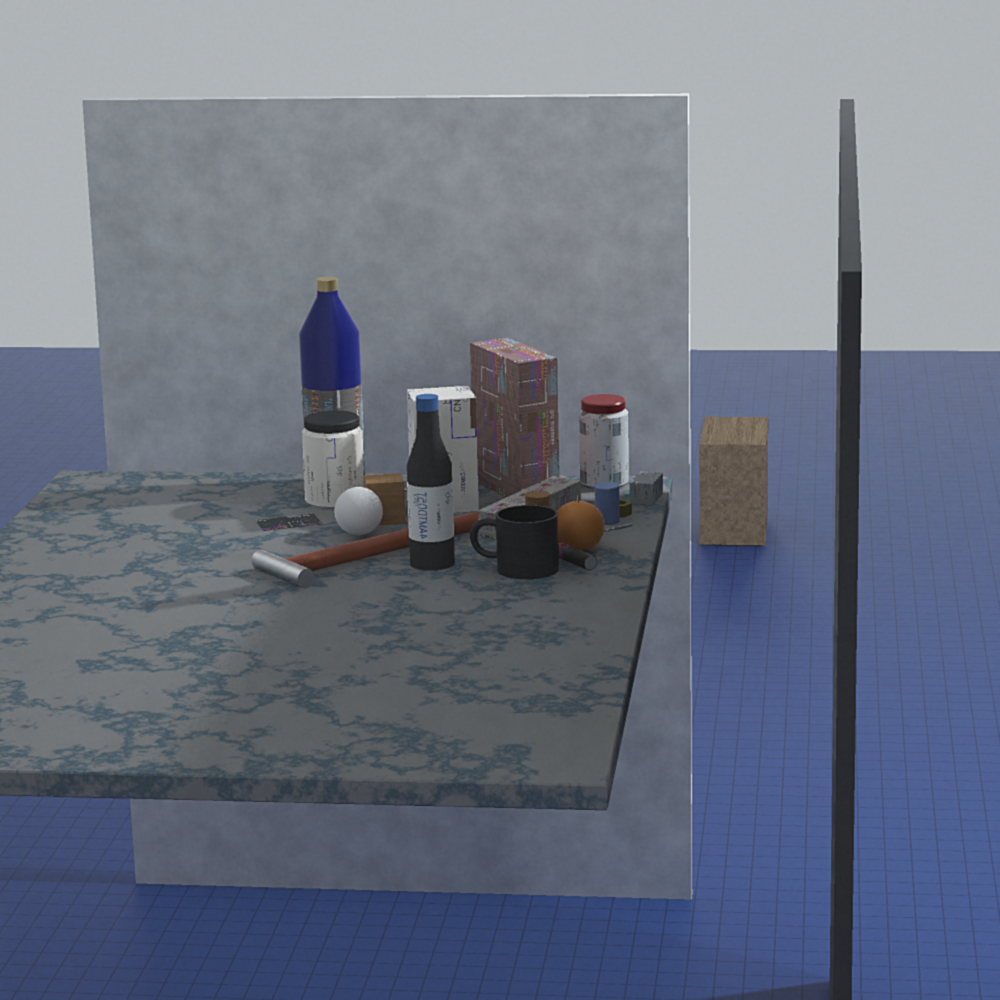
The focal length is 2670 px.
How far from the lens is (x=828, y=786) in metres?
4.913

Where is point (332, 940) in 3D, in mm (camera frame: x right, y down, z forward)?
(-273, 717, 4345)

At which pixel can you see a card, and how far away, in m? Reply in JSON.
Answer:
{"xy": [288, 522], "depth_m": 3.769}

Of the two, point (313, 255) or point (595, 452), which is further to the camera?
point (313, 255)

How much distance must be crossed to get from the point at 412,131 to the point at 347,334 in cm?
45.5

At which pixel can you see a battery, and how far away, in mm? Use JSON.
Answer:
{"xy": [577, 557], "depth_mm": 3532}

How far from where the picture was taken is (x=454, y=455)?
3.771 m

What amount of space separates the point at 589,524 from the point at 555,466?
271 mm

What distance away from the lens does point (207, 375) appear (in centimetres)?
430.2

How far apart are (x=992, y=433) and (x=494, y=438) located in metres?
3.641

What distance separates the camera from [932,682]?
5420 mm

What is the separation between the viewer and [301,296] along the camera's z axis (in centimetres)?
424.6

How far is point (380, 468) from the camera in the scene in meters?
4.312

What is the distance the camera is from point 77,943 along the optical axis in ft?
14.295

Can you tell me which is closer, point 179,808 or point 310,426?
point 310,426

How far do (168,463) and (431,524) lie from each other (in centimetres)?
94.7

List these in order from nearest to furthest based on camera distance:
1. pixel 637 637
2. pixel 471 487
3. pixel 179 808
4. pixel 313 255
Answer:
pixel 637 637 < pixel 471 487 < pixel 313 255 < pixel 179 808

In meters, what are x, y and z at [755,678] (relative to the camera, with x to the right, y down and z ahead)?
(0.523, 0.366, 5.468)

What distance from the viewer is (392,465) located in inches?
169.60
